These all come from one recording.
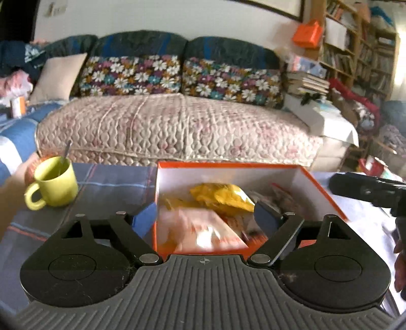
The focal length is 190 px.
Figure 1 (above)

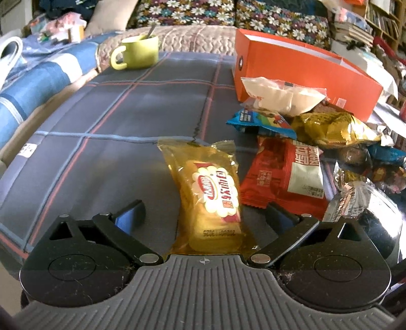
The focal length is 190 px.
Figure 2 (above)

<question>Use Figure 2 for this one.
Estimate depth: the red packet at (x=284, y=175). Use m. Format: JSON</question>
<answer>{"value_m": 0.165}</answer>
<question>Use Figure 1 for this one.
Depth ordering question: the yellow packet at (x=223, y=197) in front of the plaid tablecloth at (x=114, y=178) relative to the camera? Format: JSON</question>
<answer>{"value": true}</answer>
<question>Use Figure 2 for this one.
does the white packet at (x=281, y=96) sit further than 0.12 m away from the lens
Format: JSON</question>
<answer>{"value": true}</answer>
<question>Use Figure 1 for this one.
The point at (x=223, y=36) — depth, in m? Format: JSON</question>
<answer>{"value_m": 1.389}</answer>
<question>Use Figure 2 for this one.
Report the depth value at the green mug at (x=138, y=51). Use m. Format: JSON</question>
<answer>{"value_m": 0.359}</answer>
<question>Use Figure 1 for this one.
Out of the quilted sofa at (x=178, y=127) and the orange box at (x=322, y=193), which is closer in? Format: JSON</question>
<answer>{"value": "orange box"}</answer>
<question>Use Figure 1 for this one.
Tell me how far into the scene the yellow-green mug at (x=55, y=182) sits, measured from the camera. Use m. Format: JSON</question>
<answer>{"value_m": 0.266}</answer>
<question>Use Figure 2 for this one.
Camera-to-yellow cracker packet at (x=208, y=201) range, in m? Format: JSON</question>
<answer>{"value_m": 0.123}</answer>
